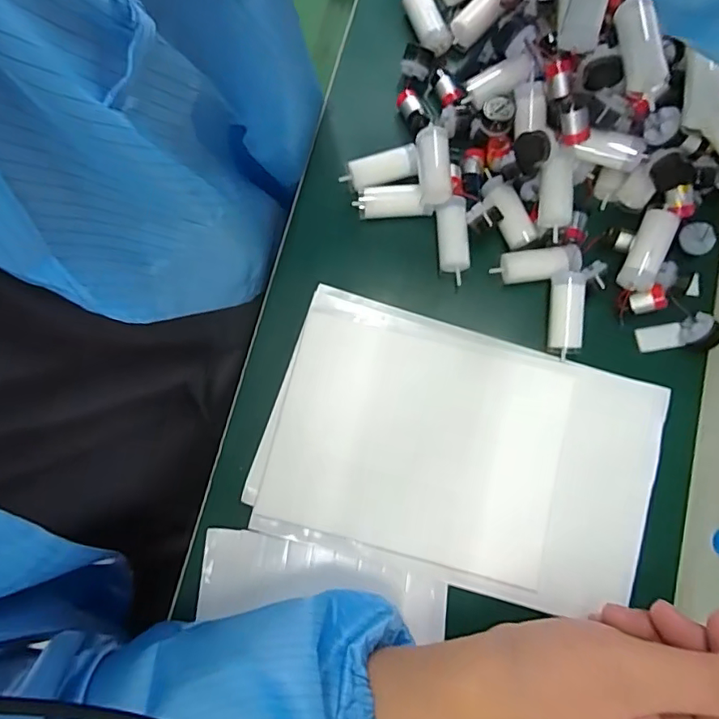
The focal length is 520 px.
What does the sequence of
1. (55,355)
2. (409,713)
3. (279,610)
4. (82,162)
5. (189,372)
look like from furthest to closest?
(189,372) → (279,610) → (409,713) → (55,355) → (82,162)

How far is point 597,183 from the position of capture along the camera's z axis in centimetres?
35.1

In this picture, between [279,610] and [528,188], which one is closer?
[279,610]

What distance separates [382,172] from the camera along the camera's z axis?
35.6 cm

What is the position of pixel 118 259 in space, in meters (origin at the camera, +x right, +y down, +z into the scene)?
(-0.102, -0.042, 0.218)

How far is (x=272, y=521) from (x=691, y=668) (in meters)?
0.220

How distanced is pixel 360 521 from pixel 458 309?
0.152 m

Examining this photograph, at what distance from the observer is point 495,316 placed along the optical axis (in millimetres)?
345

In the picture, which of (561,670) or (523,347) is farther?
(523,347)

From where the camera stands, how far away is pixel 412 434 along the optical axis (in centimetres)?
34.1

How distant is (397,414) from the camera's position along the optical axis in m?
0.343

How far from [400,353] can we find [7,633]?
262mm

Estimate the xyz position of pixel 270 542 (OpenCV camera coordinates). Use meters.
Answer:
(-0.055, 0.114, 0.320)

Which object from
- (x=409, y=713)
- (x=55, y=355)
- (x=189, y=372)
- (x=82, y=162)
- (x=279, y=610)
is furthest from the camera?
(x=189, y=372)

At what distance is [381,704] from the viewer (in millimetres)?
243

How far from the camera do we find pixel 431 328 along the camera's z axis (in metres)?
0.344

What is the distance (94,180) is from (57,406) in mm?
100

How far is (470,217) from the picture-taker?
0.343m

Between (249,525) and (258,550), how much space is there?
1.7cm

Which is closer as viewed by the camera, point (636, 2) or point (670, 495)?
point (636, 2)

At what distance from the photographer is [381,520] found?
1.066 ft

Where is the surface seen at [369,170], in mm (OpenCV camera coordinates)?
(7, -131, 356)

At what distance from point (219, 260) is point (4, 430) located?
0.400 feet
